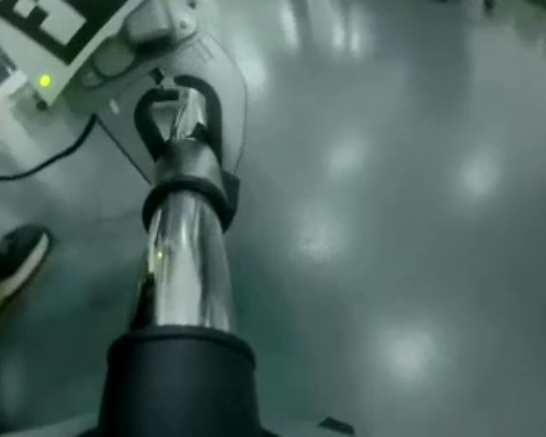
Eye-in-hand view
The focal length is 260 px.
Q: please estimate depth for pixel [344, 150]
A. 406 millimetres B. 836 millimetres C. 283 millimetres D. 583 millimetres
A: A
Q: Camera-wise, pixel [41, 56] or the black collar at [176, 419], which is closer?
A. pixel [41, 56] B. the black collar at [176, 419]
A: B
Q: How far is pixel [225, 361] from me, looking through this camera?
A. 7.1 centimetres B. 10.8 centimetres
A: A
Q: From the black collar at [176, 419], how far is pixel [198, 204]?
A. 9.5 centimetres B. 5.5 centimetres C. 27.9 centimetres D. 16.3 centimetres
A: A
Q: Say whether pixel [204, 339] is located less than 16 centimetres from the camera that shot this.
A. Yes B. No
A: A
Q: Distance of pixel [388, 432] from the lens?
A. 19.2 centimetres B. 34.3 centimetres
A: A
